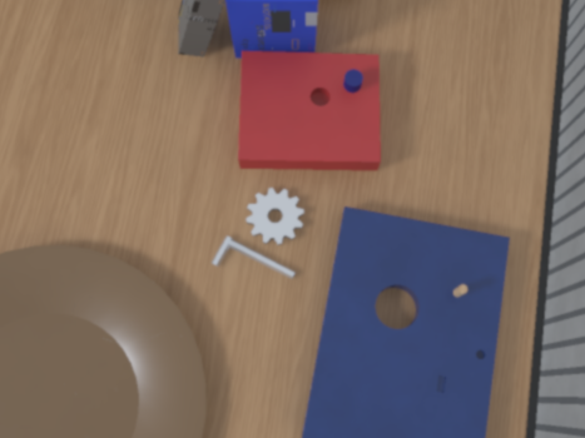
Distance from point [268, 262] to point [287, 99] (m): 0.137
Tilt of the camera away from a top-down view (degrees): 13
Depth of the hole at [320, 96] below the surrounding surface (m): 0.011
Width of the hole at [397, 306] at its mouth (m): 0.036
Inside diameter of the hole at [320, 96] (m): 0.017
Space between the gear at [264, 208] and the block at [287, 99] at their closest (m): 0.019
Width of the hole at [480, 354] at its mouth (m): 0.007
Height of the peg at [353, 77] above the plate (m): 0.014
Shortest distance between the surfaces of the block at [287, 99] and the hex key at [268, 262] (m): 0.060
